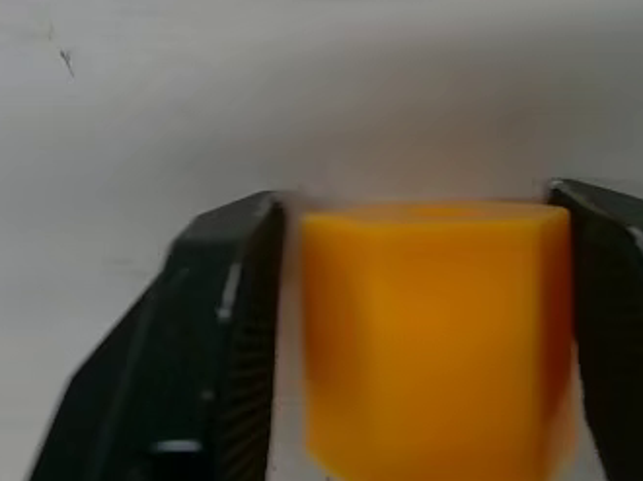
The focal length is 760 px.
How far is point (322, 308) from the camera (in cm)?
8.8
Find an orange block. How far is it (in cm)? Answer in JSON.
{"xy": [435, 347], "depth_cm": 7.9}
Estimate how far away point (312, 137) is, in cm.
9.7
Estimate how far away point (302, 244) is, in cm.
9.0
